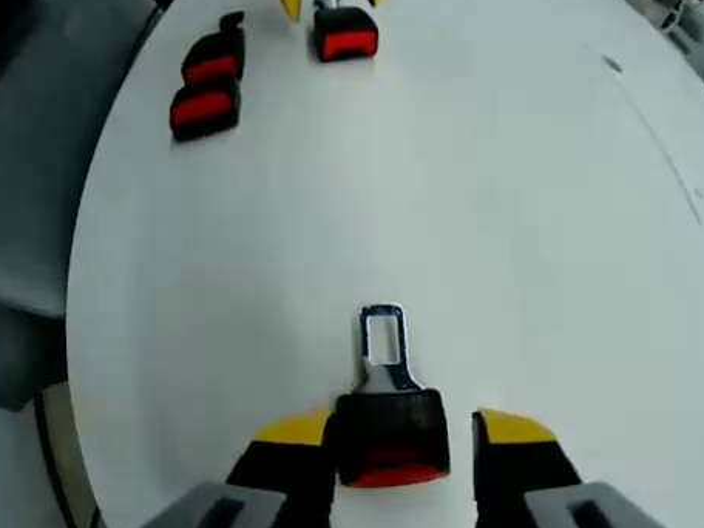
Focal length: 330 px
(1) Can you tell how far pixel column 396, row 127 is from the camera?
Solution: 21.3 centimetres
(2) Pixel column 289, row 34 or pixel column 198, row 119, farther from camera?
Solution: pixel column 289, row 34
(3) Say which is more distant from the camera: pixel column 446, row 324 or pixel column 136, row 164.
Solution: pixel column 136, row 164
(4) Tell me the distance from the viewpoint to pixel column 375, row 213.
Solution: 19.0 centimetres
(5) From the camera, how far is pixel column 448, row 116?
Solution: 21.8 centimetres
